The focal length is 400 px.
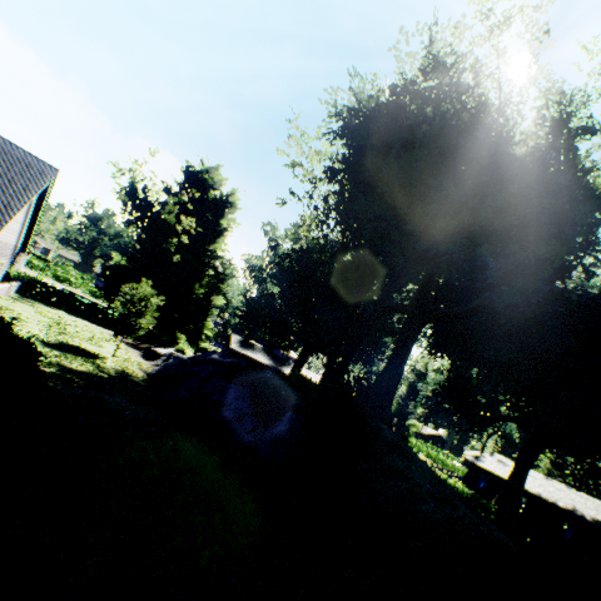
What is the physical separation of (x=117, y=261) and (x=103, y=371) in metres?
36.5

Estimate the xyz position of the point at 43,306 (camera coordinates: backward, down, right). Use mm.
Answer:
(-31807, 568, -19815)

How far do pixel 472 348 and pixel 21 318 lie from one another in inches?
1353

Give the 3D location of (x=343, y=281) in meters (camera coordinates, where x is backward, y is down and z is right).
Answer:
(-39.67, -1.78, 4.32)

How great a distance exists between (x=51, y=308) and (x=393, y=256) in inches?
1105

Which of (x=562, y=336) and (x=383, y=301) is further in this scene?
(x=562, y=336)

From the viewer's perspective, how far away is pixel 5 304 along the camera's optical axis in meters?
25.1

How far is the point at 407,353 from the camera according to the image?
34.9m

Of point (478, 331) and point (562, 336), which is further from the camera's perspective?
point (478, 331)

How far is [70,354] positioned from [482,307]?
28.1m

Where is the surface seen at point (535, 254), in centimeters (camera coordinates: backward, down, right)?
(-2670, -300, 1584)

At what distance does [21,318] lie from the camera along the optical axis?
2277 centimetres

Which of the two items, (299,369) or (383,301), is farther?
(299,369)

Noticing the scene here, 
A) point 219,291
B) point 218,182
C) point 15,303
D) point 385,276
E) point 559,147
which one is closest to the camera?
point 559,147

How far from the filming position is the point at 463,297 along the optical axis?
113 feet

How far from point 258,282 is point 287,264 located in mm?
5572

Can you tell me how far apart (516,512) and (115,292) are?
164 feet

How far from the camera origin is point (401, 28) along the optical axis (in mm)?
30801

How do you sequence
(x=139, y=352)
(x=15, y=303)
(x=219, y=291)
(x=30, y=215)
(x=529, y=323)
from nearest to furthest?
1. (x=30, y=215)
2. (x=15, y=303)
3. (x=529, y=323)
4. (x=139, y=352)
5. (x=219, y=291)

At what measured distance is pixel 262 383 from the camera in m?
21.6

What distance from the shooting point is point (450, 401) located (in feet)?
143

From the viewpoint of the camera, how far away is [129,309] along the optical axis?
79.6ft

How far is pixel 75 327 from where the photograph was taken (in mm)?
29280
